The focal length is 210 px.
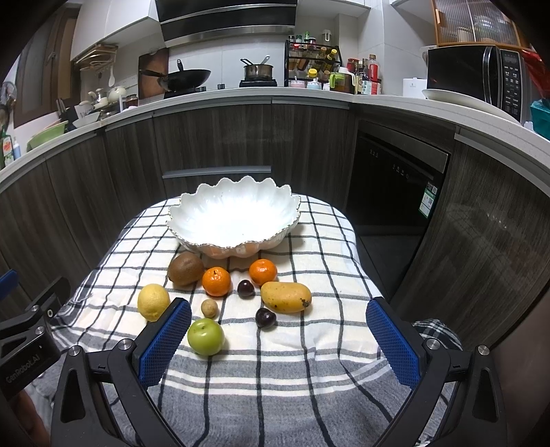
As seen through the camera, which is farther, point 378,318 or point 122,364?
point 378,318

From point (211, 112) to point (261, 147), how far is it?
0.291 metres

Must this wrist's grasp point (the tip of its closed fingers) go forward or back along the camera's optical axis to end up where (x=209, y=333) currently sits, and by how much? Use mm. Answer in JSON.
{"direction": "forward", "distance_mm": 96}

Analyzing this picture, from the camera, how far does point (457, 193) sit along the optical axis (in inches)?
12.81

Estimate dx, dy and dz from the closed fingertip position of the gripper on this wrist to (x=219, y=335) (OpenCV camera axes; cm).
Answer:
(-7.2, 8.2, 10.0)

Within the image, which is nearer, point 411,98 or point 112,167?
point 411,98

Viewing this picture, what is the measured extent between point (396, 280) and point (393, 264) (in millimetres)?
56

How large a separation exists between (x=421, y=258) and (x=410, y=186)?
0.203 metres

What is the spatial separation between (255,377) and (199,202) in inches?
16.42

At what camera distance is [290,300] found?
28.4 centimetres

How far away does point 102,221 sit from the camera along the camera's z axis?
0.911 metres

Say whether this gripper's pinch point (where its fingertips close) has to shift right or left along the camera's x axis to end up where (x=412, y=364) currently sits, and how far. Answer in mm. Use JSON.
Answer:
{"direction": "right", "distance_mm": 49}

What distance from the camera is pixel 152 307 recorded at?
0.798ft

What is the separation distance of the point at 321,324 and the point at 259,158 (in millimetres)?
863

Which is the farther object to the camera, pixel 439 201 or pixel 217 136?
pixel 217 136

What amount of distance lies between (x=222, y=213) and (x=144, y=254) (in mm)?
218

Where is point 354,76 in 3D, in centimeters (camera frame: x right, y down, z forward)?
(43.2, -91.7, 89.7)

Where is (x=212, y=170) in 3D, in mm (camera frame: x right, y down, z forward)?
(-325, -332, 984)

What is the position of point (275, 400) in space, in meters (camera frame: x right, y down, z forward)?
(-0.003, 0.189, 0.193)

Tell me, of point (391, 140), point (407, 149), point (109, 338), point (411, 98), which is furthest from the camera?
point (391, 140)

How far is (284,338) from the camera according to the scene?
0.265 metres

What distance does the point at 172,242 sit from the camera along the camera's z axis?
17.06 inches

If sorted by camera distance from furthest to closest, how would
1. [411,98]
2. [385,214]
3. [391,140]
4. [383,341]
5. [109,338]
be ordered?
[385,214] → [391,140] → [411,98] → [109,338] → [383,341]

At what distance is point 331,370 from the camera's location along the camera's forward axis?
0.224 m

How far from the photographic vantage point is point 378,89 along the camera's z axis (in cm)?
75.0

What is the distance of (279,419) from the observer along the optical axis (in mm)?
173

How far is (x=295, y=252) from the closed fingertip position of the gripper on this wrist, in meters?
0.288
